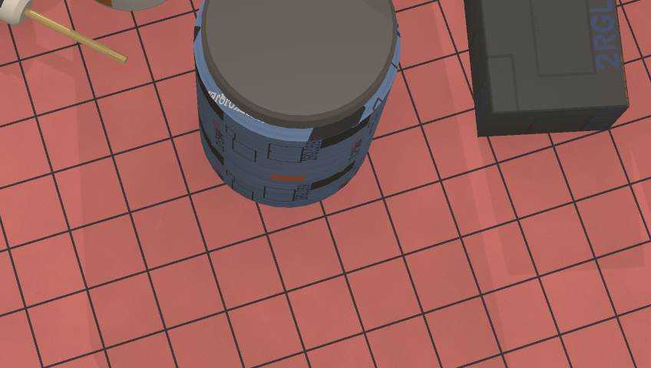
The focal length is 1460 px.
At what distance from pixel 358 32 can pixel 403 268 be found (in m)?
0.172

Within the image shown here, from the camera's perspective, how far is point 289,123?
0.597 metres

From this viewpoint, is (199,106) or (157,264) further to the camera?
(157,264)

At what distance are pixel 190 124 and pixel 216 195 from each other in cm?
4.0

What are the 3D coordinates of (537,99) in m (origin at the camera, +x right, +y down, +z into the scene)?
(0.104, -0.042, 0.714)

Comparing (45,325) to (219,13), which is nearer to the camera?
(219,13)

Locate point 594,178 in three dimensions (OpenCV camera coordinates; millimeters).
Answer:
(139, -3, 753)

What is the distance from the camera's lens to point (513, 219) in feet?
2.443

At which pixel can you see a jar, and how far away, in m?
(292, 92), 0.594 m

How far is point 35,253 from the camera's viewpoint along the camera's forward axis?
725 millimetres

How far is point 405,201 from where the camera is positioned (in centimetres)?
74.3

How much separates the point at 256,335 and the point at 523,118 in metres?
0.171

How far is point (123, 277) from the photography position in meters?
0.725

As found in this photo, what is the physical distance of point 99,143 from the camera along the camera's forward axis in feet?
2.428

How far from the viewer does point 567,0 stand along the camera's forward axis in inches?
28.64

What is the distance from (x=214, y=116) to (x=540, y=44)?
18.1cm

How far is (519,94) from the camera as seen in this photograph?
71.4 centimetres
